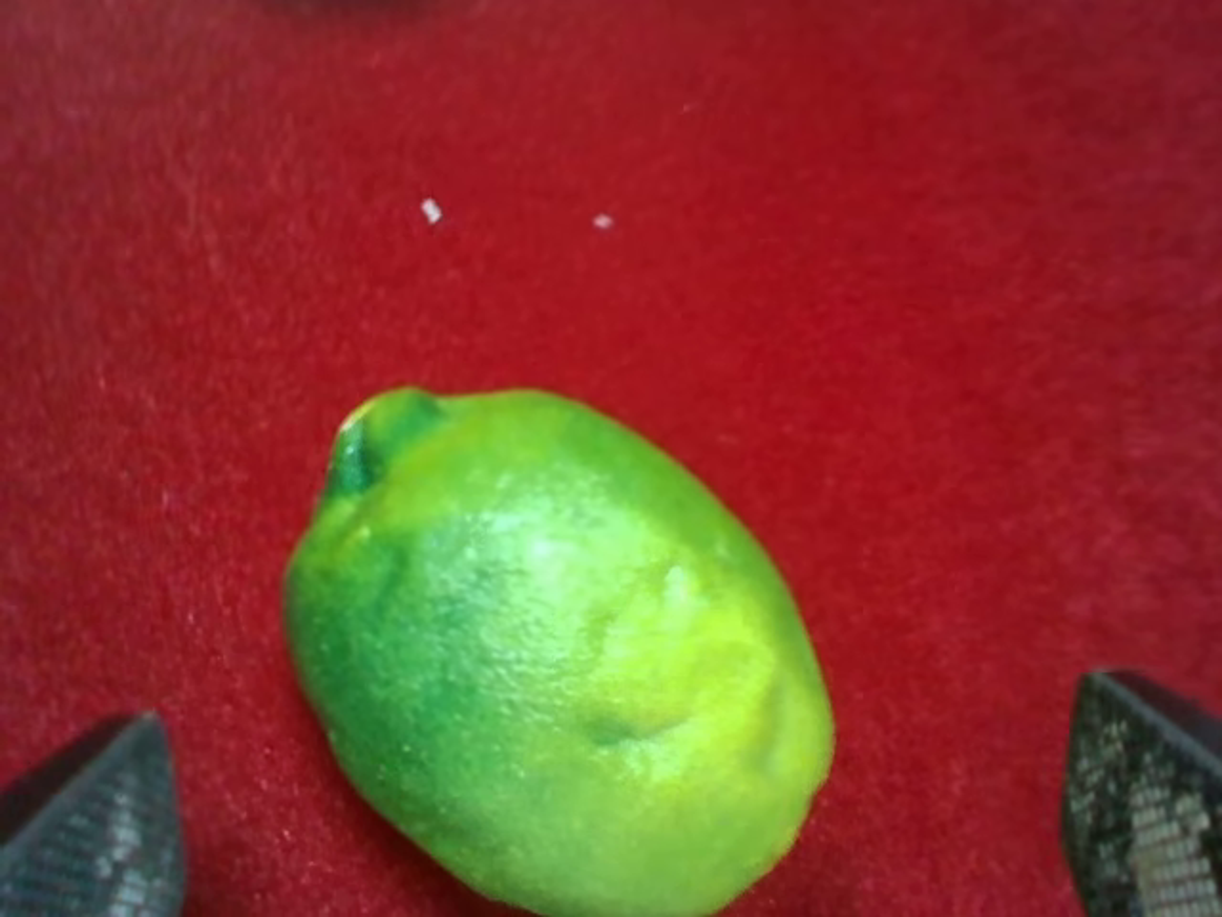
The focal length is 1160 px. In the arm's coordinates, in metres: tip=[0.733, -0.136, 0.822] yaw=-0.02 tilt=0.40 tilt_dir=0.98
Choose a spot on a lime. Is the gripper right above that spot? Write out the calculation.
Lime: at (556, 652)
Where the gripper would land: (605, 712)
Offset right in the picture ≈ -0.005 m
Offset up in the picture ≈ 0.007 m
Picture right, in the arm's axes = (cos(yaw), sin(yaw)) = (cos(-0.02), sin(-0.02)) = (1.000, -0.020)
Picture up, in the arm's axes = (-sin(yaw), cos(yaw)) = (0.020, 1.000)
Move = offset right × picture right + offset up × picture up = -0.005 × (1.000, -0.020) + 0.007 × (0.020, 1.000) = (-0.005, 0.007) m
Goal = tip + move = (0.733, -0.136) + (-0.005, 0.007) = (0.728, -0.129) m
Distance to move = √((-0.005)² + 0.007²) = 0.009 m
Lined up (within 0.02 m)? 0.009 < 0.02, so yes
